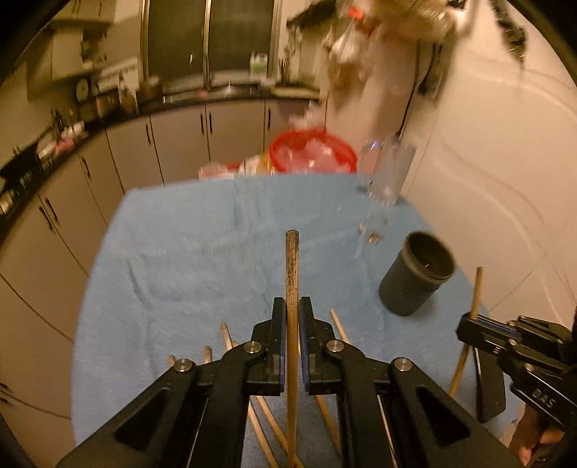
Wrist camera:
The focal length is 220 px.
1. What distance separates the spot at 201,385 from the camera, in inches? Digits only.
2.4
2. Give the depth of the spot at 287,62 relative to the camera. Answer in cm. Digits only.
129.4
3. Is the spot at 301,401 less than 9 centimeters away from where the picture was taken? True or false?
False
